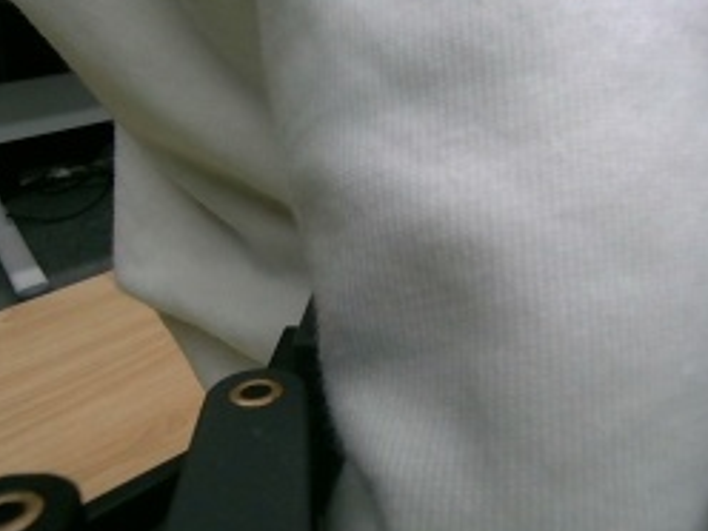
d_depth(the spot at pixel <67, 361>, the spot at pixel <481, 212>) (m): 0.367
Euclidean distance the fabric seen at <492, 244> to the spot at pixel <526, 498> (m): 0.024
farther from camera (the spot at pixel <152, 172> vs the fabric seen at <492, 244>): spot at pixel <152, 172>
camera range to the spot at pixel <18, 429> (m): 0.375
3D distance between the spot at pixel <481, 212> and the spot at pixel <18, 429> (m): 0.392
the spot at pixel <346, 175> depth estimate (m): 0.061
